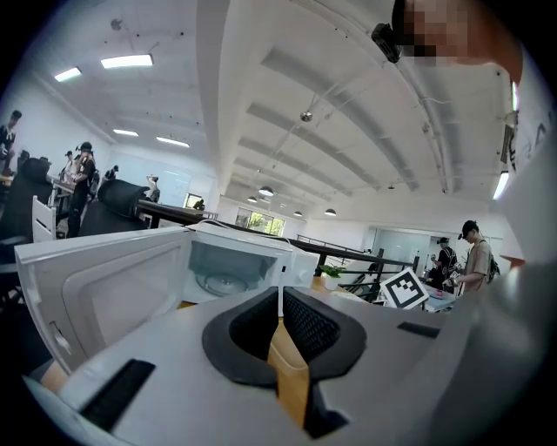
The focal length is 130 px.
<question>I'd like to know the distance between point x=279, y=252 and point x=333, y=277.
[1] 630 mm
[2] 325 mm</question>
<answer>1</answer>
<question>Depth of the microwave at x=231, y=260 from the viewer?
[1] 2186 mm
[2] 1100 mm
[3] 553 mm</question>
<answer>3</answer>
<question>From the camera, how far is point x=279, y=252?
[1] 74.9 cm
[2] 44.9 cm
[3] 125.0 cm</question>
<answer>2</answer>
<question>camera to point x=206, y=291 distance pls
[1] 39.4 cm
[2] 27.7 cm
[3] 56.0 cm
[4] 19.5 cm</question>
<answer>1</answer>
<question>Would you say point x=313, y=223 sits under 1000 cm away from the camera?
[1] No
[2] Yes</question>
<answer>2</answer>
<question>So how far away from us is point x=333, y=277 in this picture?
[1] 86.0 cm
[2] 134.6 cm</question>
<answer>1</answer>
